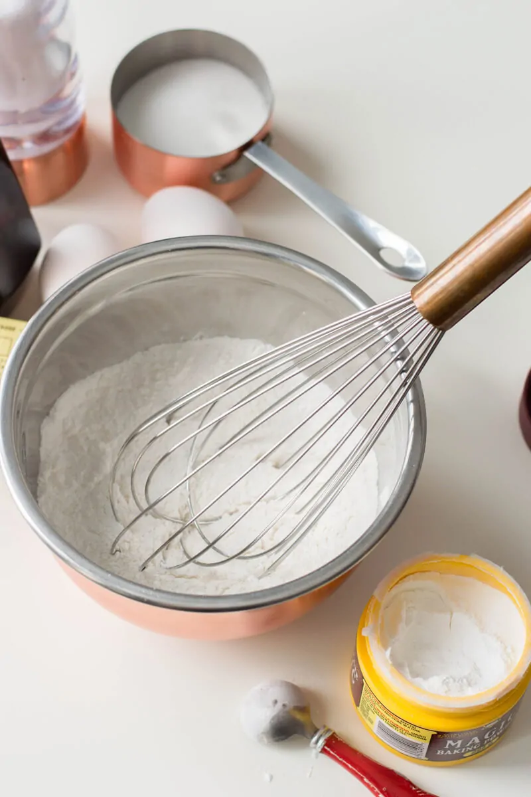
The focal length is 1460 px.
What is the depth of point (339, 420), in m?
0.657
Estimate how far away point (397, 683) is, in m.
0.571
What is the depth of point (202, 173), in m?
0.715
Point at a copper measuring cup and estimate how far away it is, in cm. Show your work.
Pixel: (239, 159)
Endpoints: (118, 68), (423, 275)
Size in pixels = √((423 − 118)² + (275 − 68)²) = 369 px
Physical size ≈ 18.3 cm
Distance = focal length × physical size ÷ size in pixels = 1460 × 18.3 ÷ 369 = 72.4 cm
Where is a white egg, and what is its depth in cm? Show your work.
Pixel: (186, 215)
Endpoints: (142, 214), (238, 218)
Size in pixels = √((238 − 142)² + (218 − 214)²) = 96 px
Physical size ≈ 4.6 cm
Distance = focal length × physical size ÷ size in pixels = 1460 × 4.6 ÷ 96 = 70.0 cm
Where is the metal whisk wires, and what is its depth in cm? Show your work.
Pixel: (294, 454)
Endpoints: (115, 552), (427, 323)
Size in pixels = √((427 − 115)² + (552 − 323)²) = 387 px
Physical size ≈ 16.8 cm
Distance = focal length × physical size ÷ size in pixels = 1460 × 16.8 ÷ 387 = 63.4 cm
